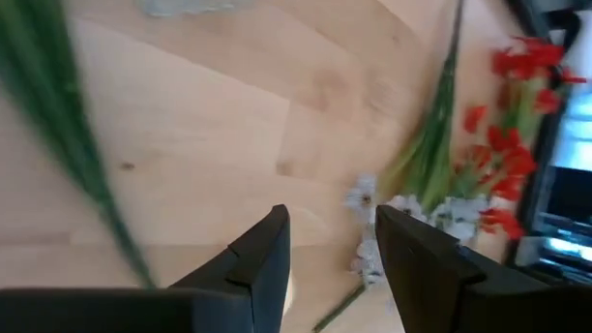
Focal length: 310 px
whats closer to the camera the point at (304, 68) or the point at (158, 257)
The point at (158, 257)
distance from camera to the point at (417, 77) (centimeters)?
~28.2 cm
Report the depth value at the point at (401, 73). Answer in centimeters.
~26.6 cm
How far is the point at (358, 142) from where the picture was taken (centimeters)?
~24.7 cm
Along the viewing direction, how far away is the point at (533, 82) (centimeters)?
~38.7 cm
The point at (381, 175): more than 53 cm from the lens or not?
No
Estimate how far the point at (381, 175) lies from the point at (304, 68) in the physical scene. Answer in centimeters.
~12.4 cm
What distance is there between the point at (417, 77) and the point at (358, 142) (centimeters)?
~9.3 cm
